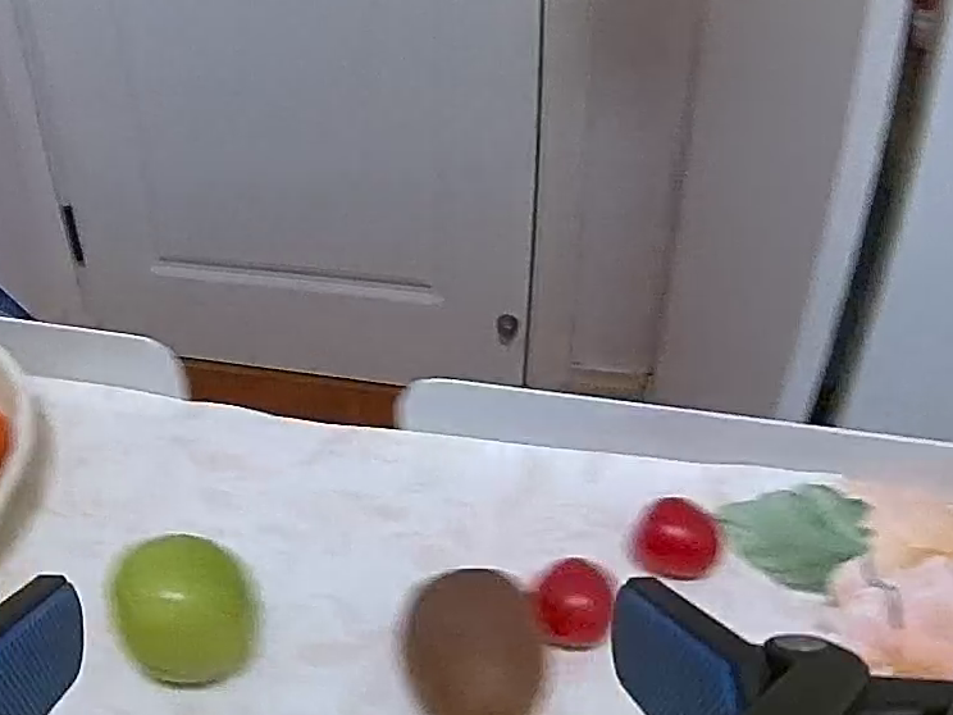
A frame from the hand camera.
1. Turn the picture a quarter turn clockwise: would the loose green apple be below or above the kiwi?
above
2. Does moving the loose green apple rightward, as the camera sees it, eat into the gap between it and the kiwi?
yes
